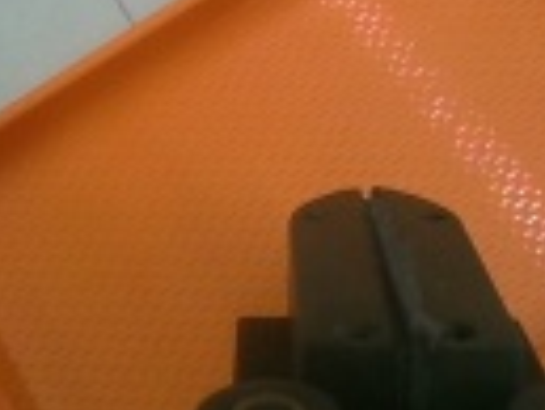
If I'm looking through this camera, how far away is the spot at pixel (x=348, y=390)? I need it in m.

That's 0.076 m.

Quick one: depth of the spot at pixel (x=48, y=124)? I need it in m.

0.141 m, roughly.

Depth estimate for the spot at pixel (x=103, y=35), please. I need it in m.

The depth is 0.151 m.

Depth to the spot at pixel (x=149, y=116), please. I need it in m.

0.144 m from the camera.

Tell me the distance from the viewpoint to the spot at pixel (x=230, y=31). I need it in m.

Its depth is about 0.146 m.

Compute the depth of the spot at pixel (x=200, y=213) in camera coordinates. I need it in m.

That's 0.139 m.

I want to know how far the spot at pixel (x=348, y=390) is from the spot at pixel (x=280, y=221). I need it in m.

Straight line: 0.064 m.

